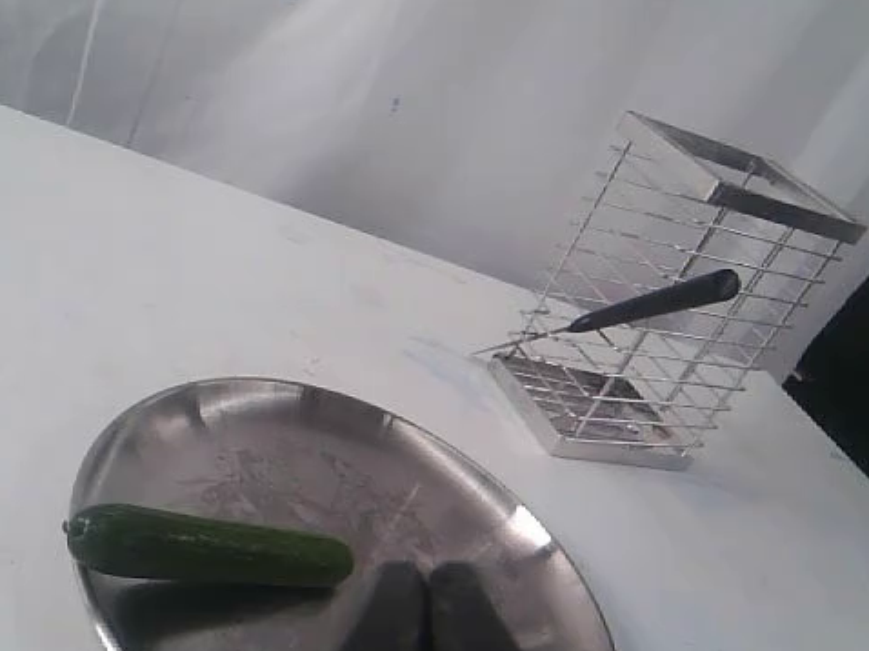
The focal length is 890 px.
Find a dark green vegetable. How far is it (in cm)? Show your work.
Position in the image: (209, 548)
Edge pixels: (202, 584), (212, 518)
Span in the image = √((212 − 202)² + (584 − 518)²) = 67 px
Physical span ≈ 2.5 cm
Depth = focal length × physical span / span in the image = 890 × 2.5 / 67 = 33.2 cm
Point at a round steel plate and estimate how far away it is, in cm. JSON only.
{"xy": [555, 595], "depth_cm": 44.2}
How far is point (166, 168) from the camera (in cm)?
70.7
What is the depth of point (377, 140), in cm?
76.4
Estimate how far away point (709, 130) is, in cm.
85.5
